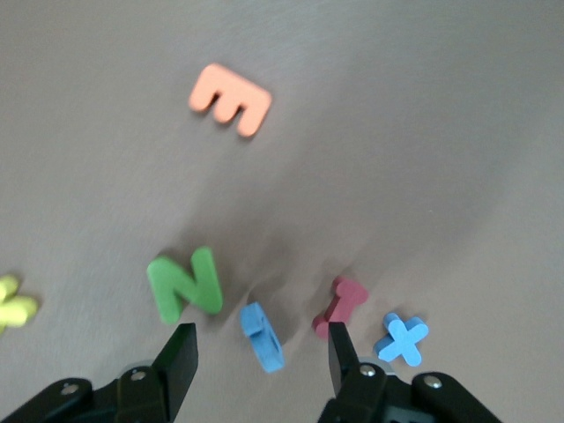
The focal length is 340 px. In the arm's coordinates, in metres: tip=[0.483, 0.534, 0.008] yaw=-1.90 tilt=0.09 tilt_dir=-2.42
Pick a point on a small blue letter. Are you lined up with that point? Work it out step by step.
Small blue letter: at (263, 336)
Spot straight below the gripper: (261, 336)
Gap right in the image ≈ 0.001 m
Gap up in the image ≈ 0.000 m
Image right, in the arm's axes = (cos(yaw), sin(yaw)) = (cos(-1.90), sin(-1.90)) = (-0.323, -0.946)
Image up, in the arm's axes = (-sin(yaw), cos(yaw)) = (0.946, -0.323)
Move = gap right × image right + gap up × image up = 0.001 × (-0.323, -0.946) + 0.000 × (0.946, -0.323) = (0.000, -0.001) m
New position = tip + move = (0.483, 0.534) + (0.000, -0.001) = (0.483, 0.533) m
Distance to move = √(0.000² + (-0.001)²) = 0.001 m
Lined up (within 0.02 m)? 0.001 < 0.02, so yes
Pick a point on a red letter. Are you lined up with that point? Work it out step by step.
Red letter: at (342, 304)
Spot straight below the gripper: (261, 336)
Gap right in the image ≈ 0.040 m
Gap up in the image ≈ 0.014 m
Image right, in the arm's axes = (cos(yaw), sin(yaw)) = (cos(-1.90), sin(-1.90)) = (-0.323, -0.946)
Image up, in the arm's axes = (-sin(yaw), cos(yaw)) = (0.946, -0.323)
Move = gap right × image right + gap up × image up = 0.040 × (-0.323, -0.946) + 0.014 × (0.946, -0.323) = (0.000, -0.042) m
New position = tip + move = (0.483, 0.534) + (0.000, -0.042) = (0.483, 0.492) m
Distance to move = √(0.000² + (-0.042)²) = 0.042 m
Lined up (within 0.02 m)? 0.042 ≥ 0.02, so no
